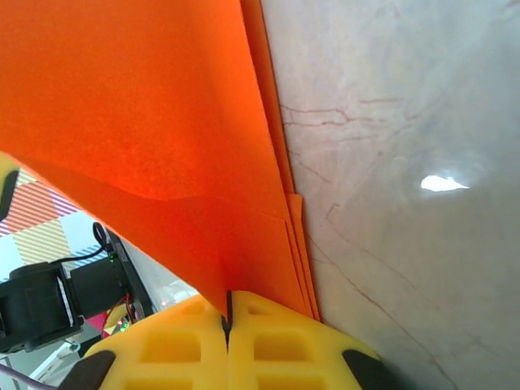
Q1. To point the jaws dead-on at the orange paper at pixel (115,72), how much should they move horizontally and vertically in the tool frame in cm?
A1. left by 2.3 centimeters, then up by 5.9 centimeters

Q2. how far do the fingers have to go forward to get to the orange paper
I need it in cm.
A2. 0.6 centimeters

